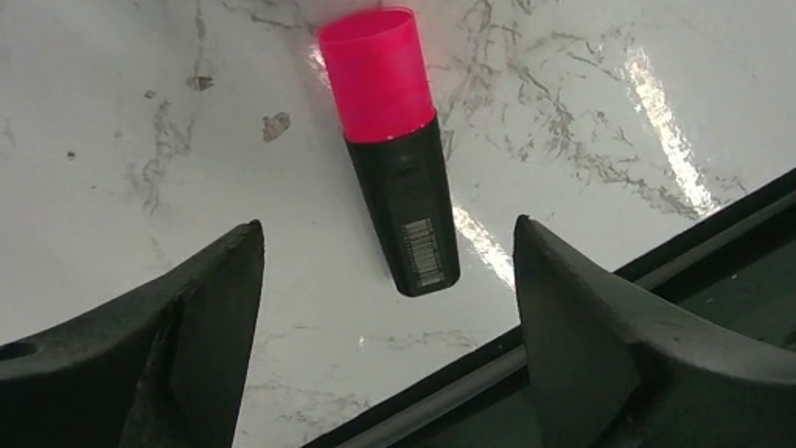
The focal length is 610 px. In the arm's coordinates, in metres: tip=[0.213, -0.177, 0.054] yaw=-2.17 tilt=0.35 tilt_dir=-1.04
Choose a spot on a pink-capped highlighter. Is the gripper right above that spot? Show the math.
Pink-capped highlighter: pixel (401, 179)
Where the gripper would land: (370, 165)
Gap right in the picture: about 0.010 m
Gap up in the picture: about -0.007 m
Picture right, in the arm's axes = (cos(yaw), sin(yaw)) = (cos(-2.17), sin(-2.17)) = (-0.564, -0.826)
Picture up, in the arm's axes = (-sin(yaw), cos(yaw)) = (0.826, -0.564)
Move = gap right * picture right + gap up * picture up = 0.010 * (-0.564, -0.826) + (-0.007) * (0.826, -0.564) = (-0.011, -0.004) m
Goal = tip + move = (0.213, -0.177) + (-0.011, -0.004) = (0.202, -0.181) m
Length of the move = sqrt((-0.011)^2 + (-0.004)^2) = 0.012 m
Lined up (within 0.02 m)? 0.012 < 0.02, so yes
